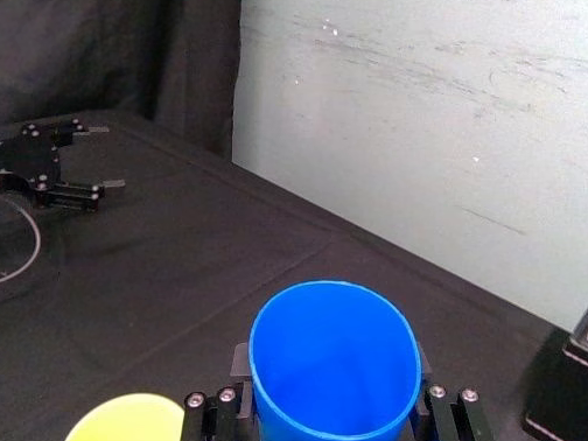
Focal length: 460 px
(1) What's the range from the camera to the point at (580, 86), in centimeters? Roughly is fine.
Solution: It's 59 cm away.
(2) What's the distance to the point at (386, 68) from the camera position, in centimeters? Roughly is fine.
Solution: That's 78 cm.
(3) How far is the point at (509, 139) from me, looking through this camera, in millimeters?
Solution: That's 676 mm.
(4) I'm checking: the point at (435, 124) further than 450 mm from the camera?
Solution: yes
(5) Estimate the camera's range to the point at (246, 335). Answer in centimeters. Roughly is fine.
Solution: Estimated at 42 cm.
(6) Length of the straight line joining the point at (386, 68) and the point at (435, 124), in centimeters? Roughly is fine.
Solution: Around 13 cm, point to point.
